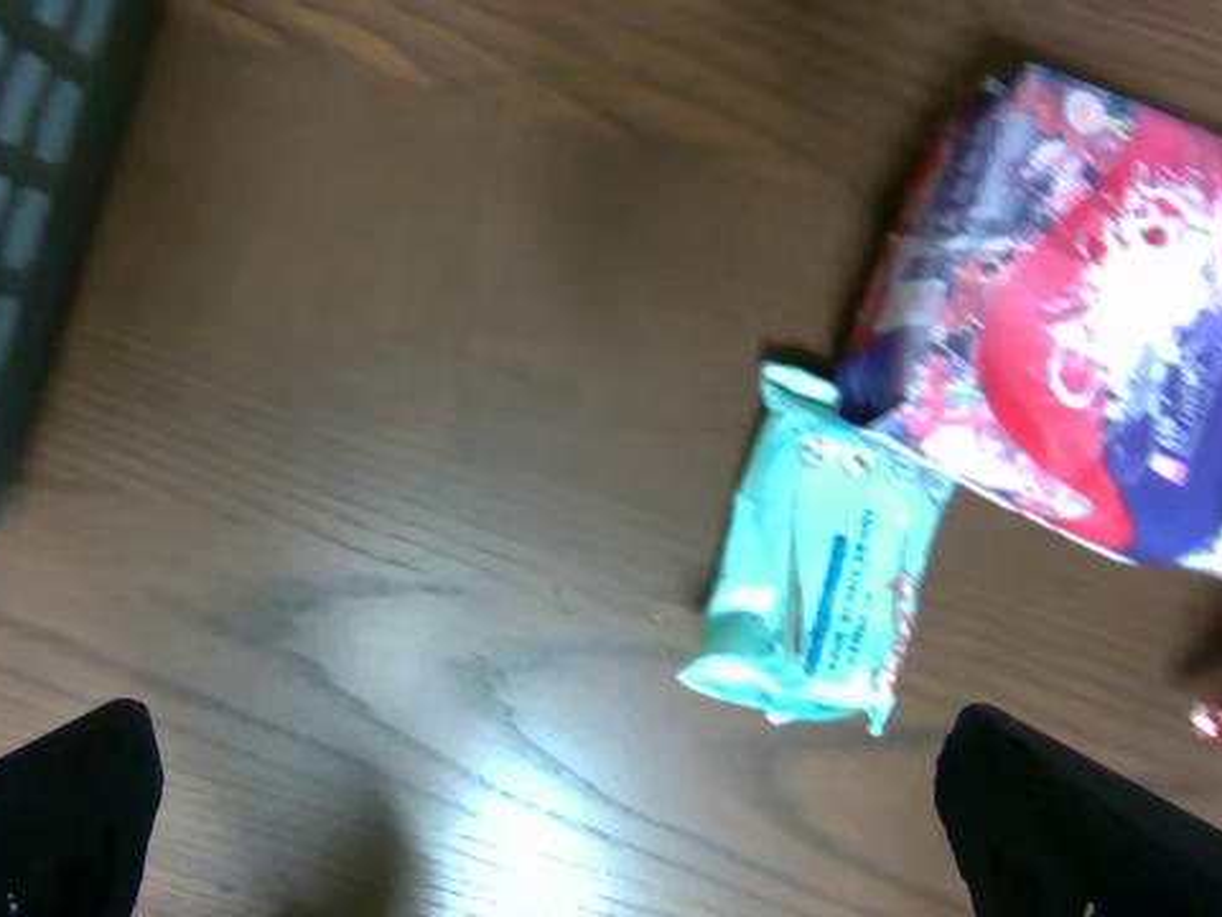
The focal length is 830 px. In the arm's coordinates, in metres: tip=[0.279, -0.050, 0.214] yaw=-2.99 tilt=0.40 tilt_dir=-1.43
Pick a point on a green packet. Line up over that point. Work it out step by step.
Green packet: at (838, 500)
Going straight down, the gripper lands at: (538, 515)
Gap right in the image: about 0.104 m
Gap up in the image: about 0.010 m
Image right, in the arm's axes = (cos(yaw), sin(yaw)) = (cos(-2.99), sin(-2.99)) = (-0.989, -0.151)
Image up, in the arm's axes = (-sin(yaw), cos(yaw)) = (0.151, -0.989)
Move = gap right * image right + gap up * image up = 0.104 * (-0.989, -0.151) + 0.010 * (0.151, -0.989) = (-0.101, -0.026) m
Target = tip + move = (0.279, -0.050) + (-0.101, -0.026) = (0.178, -0.076) m
Length of the move = sqrt((-0.101)^2 + (-0.026)^2) = 0.104 m
Lined up already (within 0.02 m)? 0.104 >= 0.02, so no
